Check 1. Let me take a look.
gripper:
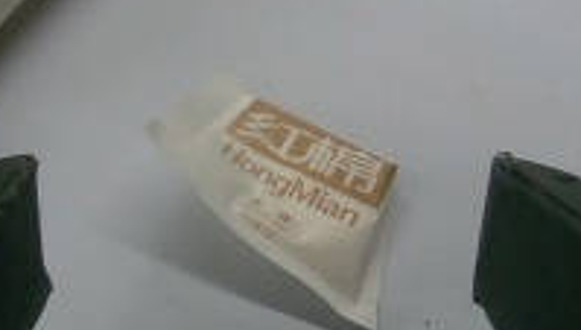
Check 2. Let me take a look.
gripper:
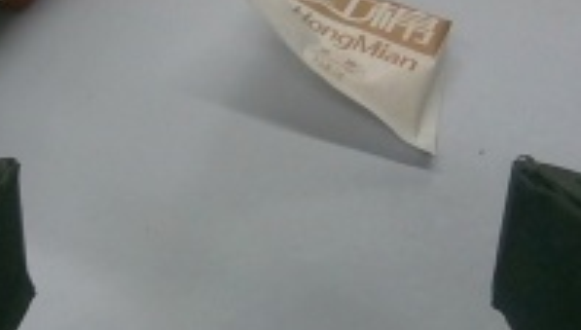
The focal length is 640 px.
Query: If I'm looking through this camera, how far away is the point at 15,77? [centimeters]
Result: 18.6 cm
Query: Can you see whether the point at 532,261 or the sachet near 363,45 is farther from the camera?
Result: the sachet near 363,45
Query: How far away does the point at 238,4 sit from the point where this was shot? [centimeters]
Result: 20.4 cm
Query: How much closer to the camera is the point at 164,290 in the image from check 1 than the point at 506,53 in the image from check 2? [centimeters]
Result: 3.6 cm
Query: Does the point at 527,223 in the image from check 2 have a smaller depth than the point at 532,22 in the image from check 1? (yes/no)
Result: yes
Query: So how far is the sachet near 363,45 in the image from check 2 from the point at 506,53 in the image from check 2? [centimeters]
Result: 4.3 cm
